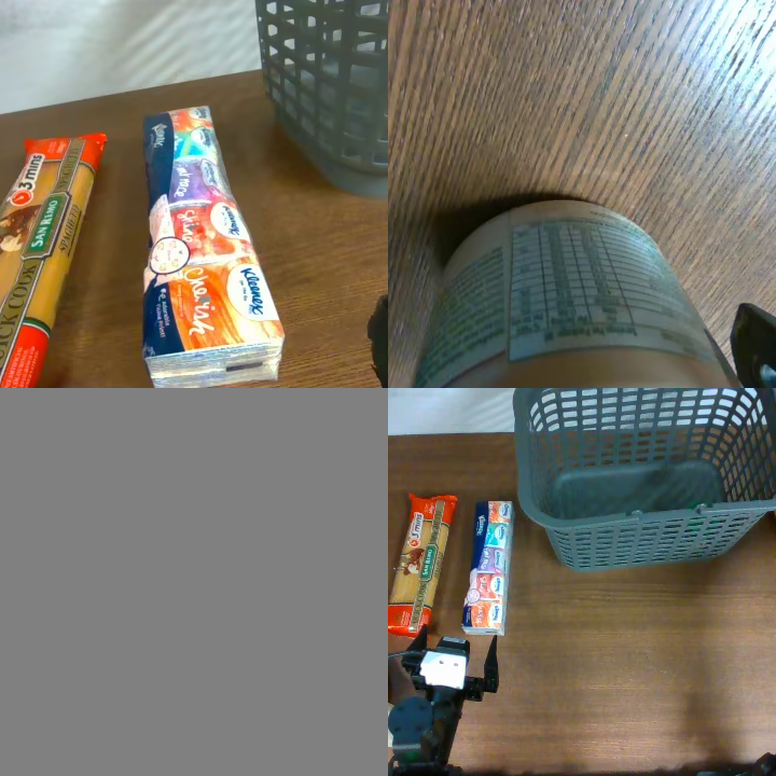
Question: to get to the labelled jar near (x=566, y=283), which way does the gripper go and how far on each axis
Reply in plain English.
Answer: Reaching the labelled jar near (x=566, y=283) means the fingers travel 3 millimetres right, 30 millimetres up and 20 millimetres back.

